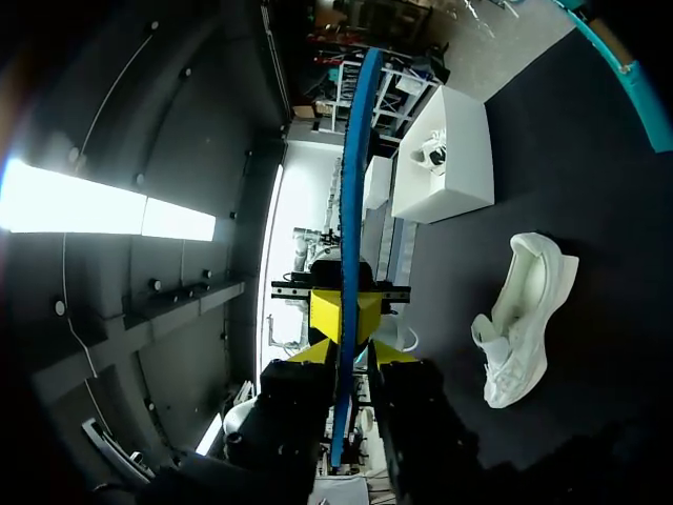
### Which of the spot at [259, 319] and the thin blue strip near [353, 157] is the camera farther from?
spot at [259, 319]

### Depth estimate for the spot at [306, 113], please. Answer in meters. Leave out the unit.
4.001

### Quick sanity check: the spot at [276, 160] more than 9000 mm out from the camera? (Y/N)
N

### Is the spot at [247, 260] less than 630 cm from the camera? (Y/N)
Y

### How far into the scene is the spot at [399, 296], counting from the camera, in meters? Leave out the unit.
0.194

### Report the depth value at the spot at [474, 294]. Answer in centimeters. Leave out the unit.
45.8

